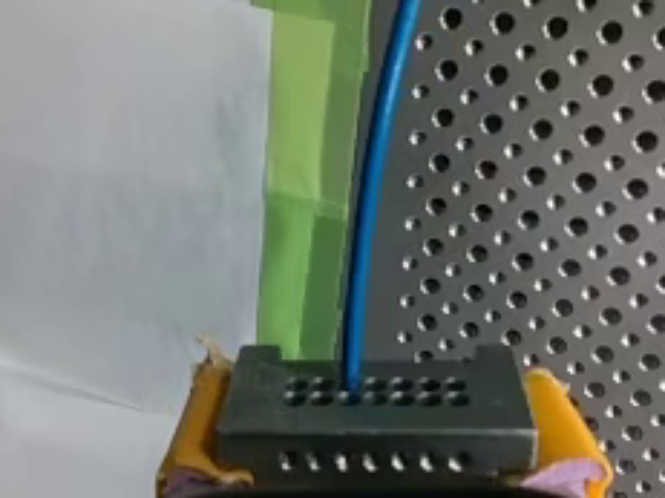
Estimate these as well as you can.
Give me the range from the camera to the spot at pixel (79, 395). [cm] Round it. 51 centimeters
Estimate depth: the spot at pixel (548, 343). [cm] Round it. 39 centimeters
What depth would a depth sensor at the camera report for the spot at pixel (79, 433)? [cm] Round it. 53 centimeters
The spot at pixel (424, 246) is how far from the spot at pixel (130, 70)? [cm] Round it. 15 centimeters
